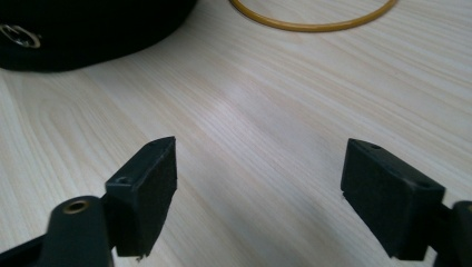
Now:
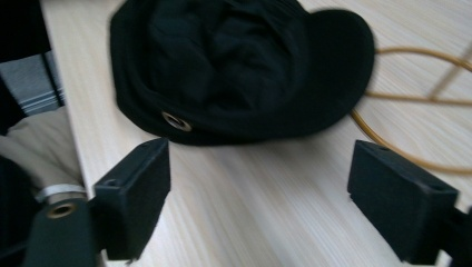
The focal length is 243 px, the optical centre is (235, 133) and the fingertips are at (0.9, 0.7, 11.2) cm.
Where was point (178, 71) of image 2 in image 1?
out of view
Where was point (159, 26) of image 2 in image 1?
out of view
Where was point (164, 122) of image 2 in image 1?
[11, 44]
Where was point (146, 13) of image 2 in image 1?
out of view
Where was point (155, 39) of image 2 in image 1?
out of view
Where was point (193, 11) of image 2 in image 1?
out of view
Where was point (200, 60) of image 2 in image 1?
out of view
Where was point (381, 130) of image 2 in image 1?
[263, 11]
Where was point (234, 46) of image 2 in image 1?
out of view
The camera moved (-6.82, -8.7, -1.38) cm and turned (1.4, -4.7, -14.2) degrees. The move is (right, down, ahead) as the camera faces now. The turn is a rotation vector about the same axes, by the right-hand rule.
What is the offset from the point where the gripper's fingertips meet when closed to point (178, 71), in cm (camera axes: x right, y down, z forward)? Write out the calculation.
Match in image 1: out of view, so can't triangulate
Estimated depth ~ 20.7 cm
Right of the camera = (x - centre x) * depth / focal length = (178 - 235) * 20.7 / 243 = -4.9 cm
Down from the camera = (y - centre y) * depth / focal length = (71 - 133) * 20.7 / 243 = -5.3 cm
Offset = (right, down, depth) - fingertips = (-4.9, -5.3, 20.7) - (0.9, 0.7, 11.2) = (-5.8, -6.0, 9.5) cm
Would the fingertips close on that exact spot? no
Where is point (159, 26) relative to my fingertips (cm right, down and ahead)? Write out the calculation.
Match in image 1: out of view, so can't triangulate
Estimated depth ~ 22.4 cm
Right of the camera = (x - centre x) * depth / focal length = (159 - 235) * 22.4 / 243 = -7.0 cm
Down from the camera = (y - centre y) * depth / focal length = (26 - 133) * 22.4 / 243 = -9.9 cm
Offset = (right, down, depth) - fingertips = (-7.0, -9.9, 22.4) - (0.9, 0.7, 11.2) = (-7.9, -10.6, 11.2) cm
Would the fingertips close on that exact spot? no
